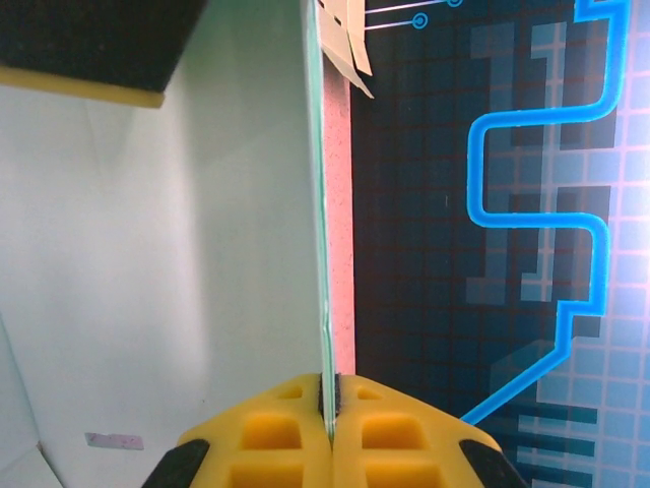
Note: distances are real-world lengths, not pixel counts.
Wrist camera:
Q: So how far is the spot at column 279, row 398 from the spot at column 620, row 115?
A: It's about 50.3 centimeters.
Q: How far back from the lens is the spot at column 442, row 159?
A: It's about 48.0 centimeters away.
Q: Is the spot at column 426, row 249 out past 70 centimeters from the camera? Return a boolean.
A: False
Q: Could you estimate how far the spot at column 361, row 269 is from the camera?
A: The spot at column 361, row 269 sits about 52.9 centimeters away.
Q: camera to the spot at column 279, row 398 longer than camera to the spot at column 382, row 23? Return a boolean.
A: False
